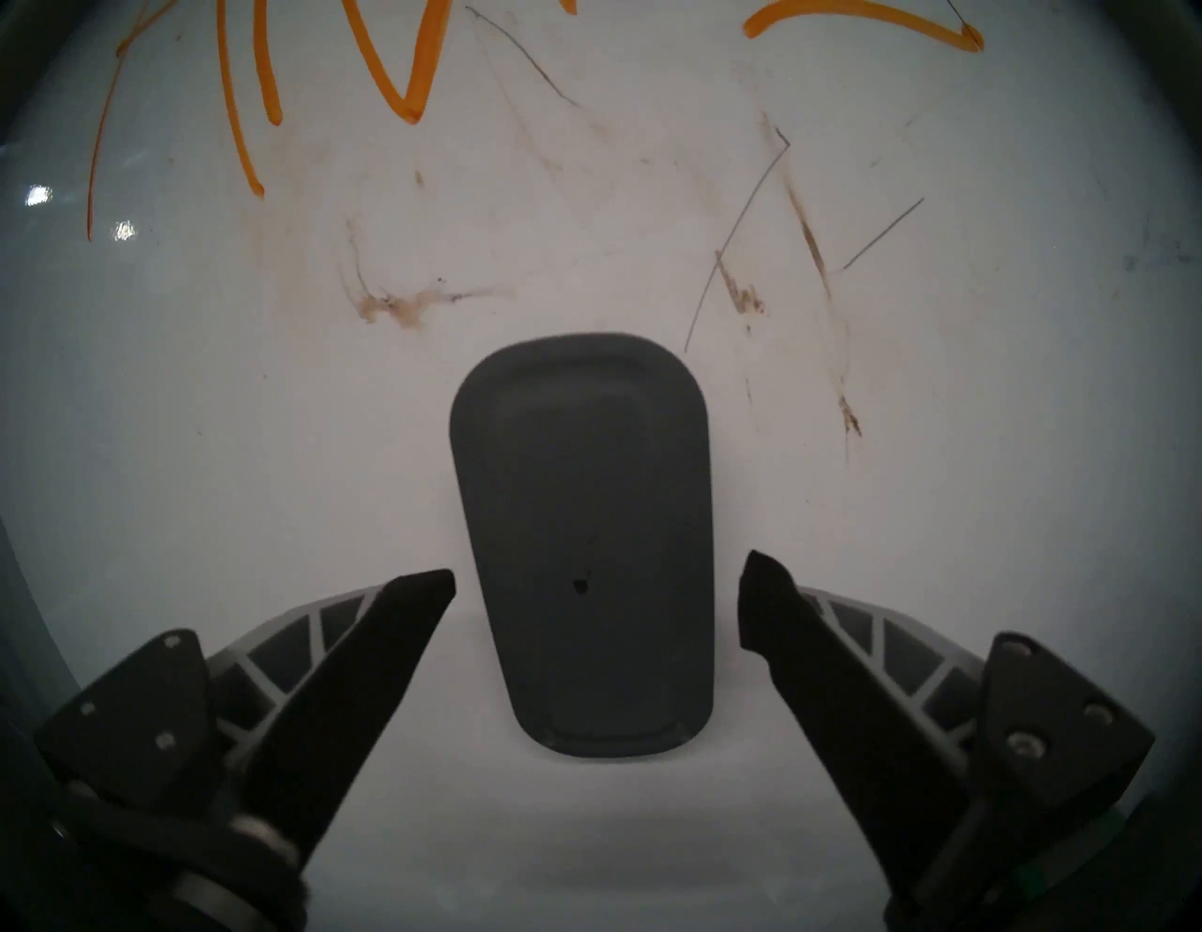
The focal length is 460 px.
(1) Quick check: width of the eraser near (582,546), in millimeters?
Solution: ~59 millimeters
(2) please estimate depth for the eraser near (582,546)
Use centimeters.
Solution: ~10.8 centimeters
